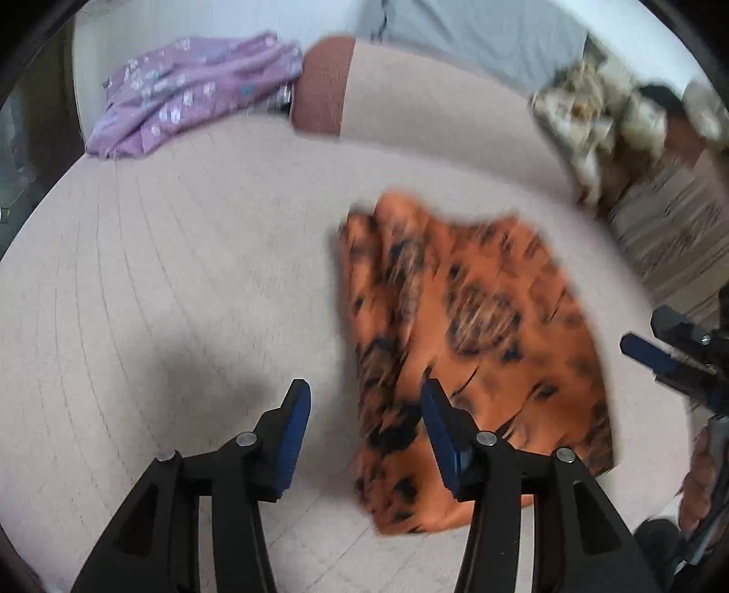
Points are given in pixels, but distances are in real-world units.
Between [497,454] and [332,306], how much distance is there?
6.56 inches

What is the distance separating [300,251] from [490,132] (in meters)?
0.492

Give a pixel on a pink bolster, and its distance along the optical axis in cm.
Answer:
(410, 105), 42.0 cm

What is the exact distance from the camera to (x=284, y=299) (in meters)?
0.206

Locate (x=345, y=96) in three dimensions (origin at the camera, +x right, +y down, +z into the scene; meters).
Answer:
(-0.041, -0.387, 0.402)

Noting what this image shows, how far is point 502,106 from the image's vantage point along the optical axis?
16.94 inches

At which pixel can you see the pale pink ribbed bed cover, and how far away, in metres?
(182, 283), 0.187 metres

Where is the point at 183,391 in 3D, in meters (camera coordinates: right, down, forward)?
(-0.116, 0.052, 0.144)

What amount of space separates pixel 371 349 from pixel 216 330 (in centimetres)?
10.8

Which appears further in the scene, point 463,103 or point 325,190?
point 463,103

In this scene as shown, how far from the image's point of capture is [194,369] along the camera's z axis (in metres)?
0.155

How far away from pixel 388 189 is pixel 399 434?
0.304 metres

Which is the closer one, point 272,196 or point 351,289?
point 351,289

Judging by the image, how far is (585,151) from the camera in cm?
44.5

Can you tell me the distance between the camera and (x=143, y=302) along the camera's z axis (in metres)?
0.168

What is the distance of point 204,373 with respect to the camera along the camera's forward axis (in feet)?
0.509

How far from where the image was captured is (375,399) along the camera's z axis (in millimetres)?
143

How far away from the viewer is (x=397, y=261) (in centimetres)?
18.0

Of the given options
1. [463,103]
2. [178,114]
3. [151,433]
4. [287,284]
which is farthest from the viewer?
[463,103]
